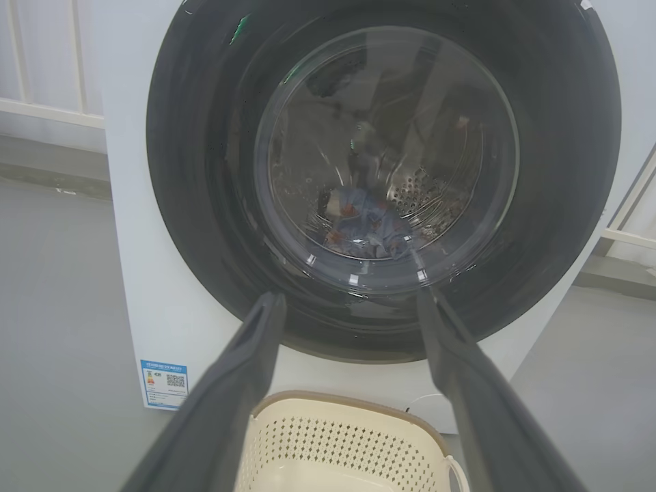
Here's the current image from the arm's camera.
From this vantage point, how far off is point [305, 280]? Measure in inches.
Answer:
16
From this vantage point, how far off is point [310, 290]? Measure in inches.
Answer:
17
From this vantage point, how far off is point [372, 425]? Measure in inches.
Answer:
20
